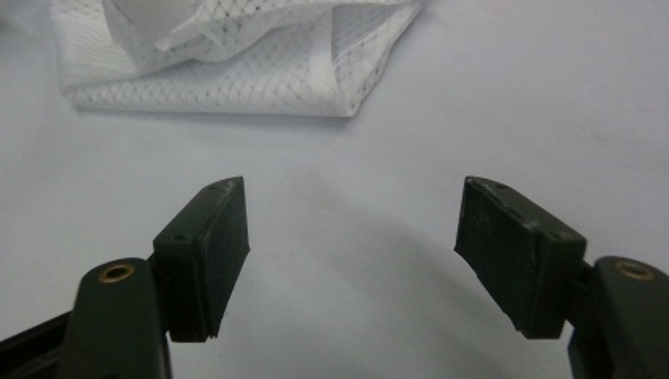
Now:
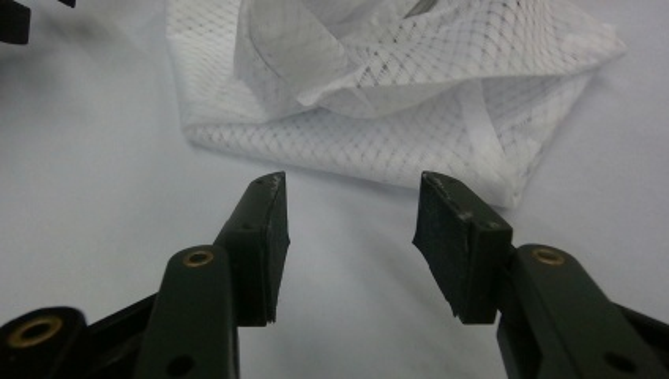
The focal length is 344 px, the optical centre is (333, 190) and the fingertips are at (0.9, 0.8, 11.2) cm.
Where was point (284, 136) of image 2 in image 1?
[155, 86]
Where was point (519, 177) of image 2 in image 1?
[354, 91]
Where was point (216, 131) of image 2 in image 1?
[95, 91]
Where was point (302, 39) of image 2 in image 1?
out of view
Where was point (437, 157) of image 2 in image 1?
[279, 80]
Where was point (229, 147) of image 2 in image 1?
[108, 104]
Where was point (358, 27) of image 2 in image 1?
out of view
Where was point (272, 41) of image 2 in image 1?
out of view
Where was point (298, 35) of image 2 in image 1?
out of view
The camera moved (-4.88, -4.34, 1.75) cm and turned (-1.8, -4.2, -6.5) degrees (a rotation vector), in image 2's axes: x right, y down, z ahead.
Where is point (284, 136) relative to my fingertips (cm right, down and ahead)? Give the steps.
Match in image 1: (155, 86)
Lens distortion: small
Without the rotation = (155, 86) rotated by (1.8, 4.2, 6.5) degrees = (197, 60)
Shift in x = 197 - 284 = -87 px
Pixels from centre = 197 - 333 = -136 px
Depth = (focal length * move right - pixels from centre * move ahead) / shift = (344 * (-4.88) - (-136) * 1.75) / (-87) = (-1678.72 - (-238)) / (-87) = -1440.72 / (-87) = 16.6 cm
Right of the camera = (x - centre x) * depth / focal length = (284 - 333) * 16.6 / 344 = -2.4 cm
Down from the camera = (y - centre y) * depth / focal length = (136 - 190) * 16.6 / 344 = -2.6 cm
Offset = (right, down, depth) - fingertips = (-2.4, -2.6, 16.6) - (0.9, 0.8, 11.2) = (-3.3, -3.4, 5.4) cm
Is that point where the fingertips would close? no
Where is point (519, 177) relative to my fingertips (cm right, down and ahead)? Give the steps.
Match in image 1: (354, 91)
Lens distortion: small
Without the rotation = (354, 91) rotated by (1.8, 4.2, 6.5) degrees = (392, 83)
Shift in x = 392 - 519 = -127 px
Pixels from centre = 392 - 333 = 59 px
Depth = (focal length * move right - pixels from centre * move ahead) / shift = (344 * (-4.88) - 59 * 1.75) / (-127) = (-1678.72 - 103.25) / (-127) = -1781.97 / (-127) = 14.0 cm
Right of the camera = (x - centre x) * depth / focal length = (519 - 333) * 14.0 / 344 = 7.6 cm
Down from the camera = (y - centre y) * depth / focal length = (177 - 190) * 14.0 / 344 = -0.5 cm
Offset = (right, down, depth) - fingertips = (7.6, -0.5, 14.0) - (0.9, 0.8, 11.2) = (6.7, -1.3, 2.8) cm
Is that point where the fingertips would close? no
